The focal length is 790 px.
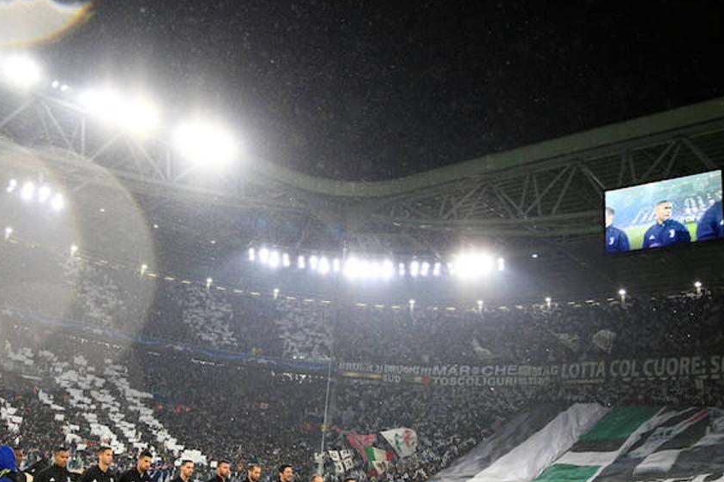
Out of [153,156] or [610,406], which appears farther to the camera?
[610,406]

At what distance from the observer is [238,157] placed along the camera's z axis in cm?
2563

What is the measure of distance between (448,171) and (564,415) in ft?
64.9

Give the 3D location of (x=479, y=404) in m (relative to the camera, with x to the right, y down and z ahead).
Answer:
(6.62, 9.24, 44.94)

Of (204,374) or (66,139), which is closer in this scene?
(66,139)

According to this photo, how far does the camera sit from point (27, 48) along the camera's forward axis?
20586 mm

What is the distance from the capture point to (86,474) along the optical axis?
10953 millimetres

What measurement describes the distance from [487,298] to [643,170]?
66.4ft

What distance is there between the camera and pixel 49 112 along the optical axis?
73.6 feet

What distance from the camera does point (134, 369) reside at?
146 feet

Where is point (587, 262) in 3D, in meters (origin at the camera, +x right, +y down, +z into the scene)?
(11.25, 1.06, 40.30)

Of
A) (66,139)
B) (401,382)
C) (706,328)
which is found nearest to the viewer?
(66,139)

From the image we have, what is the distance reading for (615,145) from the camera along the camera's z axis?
2316cm

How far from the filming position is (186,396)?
4401 cm

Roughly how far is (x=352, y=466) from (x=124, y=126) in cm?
2575

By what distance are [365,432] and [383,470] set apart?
2.77 m

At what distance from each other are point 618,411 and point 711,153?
1923cm

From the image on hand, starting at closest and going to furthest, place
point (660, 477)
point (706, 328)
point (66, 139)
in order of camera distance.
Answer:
point (66, 139) < point (660, 477) < point (706, 328)

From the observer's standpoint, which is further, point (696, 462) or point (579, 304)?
point (579, 304)

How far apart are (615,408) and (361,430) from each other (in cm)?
1356

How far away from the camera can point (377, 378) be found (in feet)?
157

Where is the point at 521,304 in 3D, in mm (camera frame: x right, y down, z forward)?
(9076, 3667, 45781)

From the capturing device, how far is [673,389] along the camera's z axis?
39.7 meters
